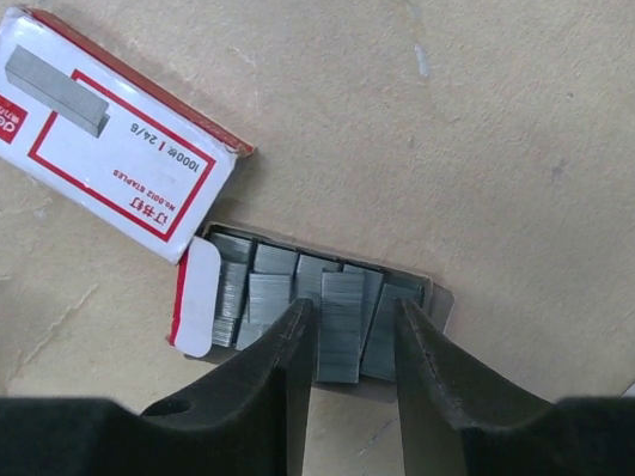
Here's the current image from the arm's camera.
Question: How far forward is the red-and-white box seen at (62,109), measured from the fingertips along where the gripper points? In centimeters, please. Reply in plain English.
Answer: 3.2cm.

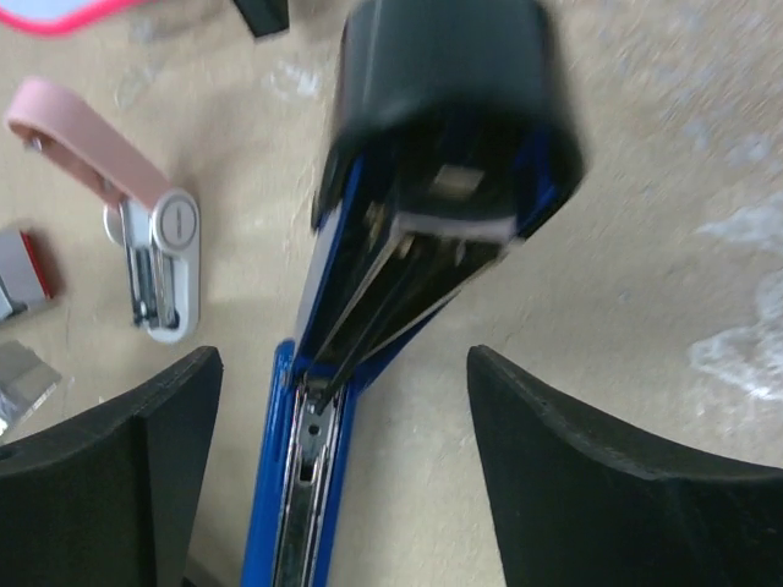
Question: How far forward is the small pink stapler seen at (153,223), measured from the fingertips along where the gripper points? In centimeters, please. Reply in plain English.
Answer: 6.6cm.

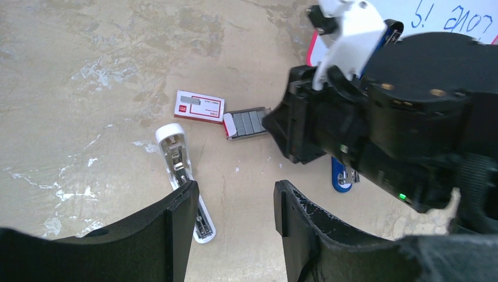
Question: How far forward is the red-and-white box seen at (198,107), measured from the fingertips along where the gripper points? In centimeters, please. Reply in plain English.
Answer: 19.9cm.

